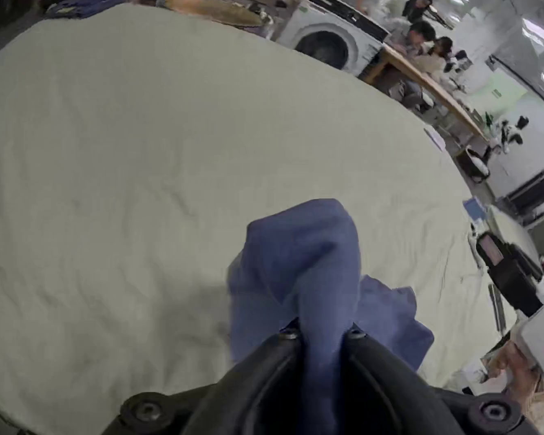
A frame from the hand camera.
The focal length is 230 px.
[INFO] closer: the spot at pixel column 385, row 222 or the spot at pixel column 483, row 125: spot at pixel column 385, row 222
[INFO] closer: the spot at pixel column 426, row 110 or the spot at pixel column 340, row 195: spot at pixel column 340, row 195
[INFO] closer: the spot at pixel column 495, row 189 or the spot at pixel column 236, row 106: spot at pixel column 236, row 106
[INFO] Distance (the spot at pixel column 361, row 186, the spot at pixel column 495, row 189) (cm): 498.1
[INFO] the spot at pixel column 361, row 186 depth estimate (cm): 44.9
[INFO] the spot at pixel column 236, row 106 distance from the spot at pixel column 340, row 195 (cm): 26.6
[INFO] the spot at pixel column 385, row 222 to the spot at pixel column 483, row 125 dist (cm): 442.1
